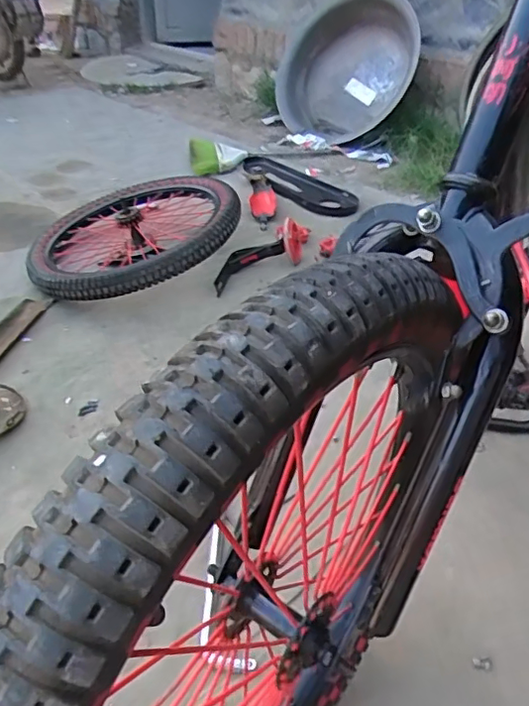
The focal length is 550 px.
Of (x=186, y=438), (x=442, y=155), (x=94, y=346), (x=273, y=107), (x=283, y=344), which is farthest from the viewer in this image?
(x=273, y=107)

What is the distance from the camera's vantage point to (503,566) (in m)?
0.68

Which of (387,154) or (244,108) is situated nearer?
(387,154)

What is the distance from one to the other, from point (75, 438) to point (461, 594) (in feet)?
1.93

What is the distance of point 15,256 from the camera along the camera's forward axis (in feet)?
4.29

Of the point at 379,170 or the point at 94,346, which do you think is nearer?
the point at 94,346

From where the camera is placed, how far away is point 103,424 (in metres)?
0.89

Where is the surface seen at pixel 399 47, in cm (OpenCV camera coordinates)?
(52.7, -119.1, 215.3)

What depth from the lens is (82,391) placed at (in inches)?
37.27

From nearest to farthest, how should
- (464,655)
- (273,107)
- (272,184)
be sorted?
1. (464,655)
2. (272,184)
3. (273,107)

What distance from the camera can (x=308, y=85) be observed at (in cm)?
220.7

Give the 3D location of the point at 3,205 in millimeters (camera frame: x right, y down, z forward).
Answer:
(-753, -424, 1593)

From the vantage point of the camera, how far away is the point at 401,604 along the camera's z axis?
14.34 inches

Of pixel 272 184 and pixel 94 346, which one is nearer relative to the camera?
pixel 94 346

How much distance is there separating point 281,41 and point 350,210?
1.25 m

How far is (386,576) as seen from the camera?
36.2cm

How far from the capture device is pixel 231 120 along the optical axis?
245.4 centimetres

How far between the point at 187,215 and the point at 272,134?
114.6 centimetres

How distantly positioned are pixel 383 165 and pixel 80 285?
3.925ft

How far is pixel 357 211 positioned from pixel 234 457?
150.4 cm

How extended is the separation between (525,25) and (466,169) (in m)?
0.09

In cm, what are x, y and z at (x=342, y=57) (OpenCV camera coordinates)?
(30.7, -116.7, 217.9)

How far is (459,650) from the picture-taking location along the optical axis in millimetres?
614
